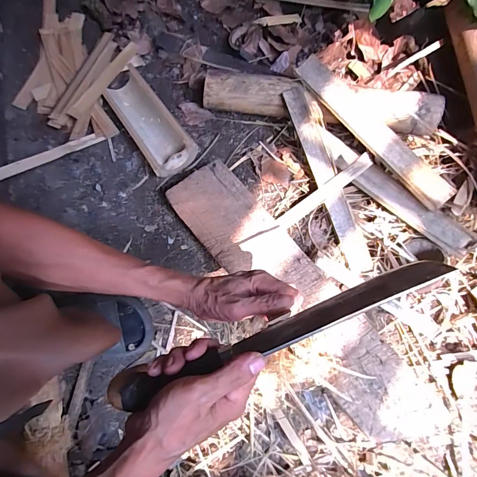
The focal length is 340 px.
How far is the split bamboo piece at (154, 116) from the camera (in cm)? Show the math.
Opposite edges: (109, 87), (178, 173)
Actual span ≈ 21.0 cm
Span in pixels = √((178 - 109)² + (173 - 87)²) = 110 px
Distance from the camera = focal length × actual span / span in pixels = 340 × 21.0 / 110 = 64.9 cm
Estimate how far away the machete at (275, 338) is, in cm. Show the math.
Opposite edges: (108, 400), (455, 269)
Actual span ≈ 33.4 cm
Span in pixels = √((455 - 108)² + (400 - 269)²) = 371 px
Distance from the camera = focal length × actual span / span in pixels = 340 × 33.4 / 371 = 30.6 cm
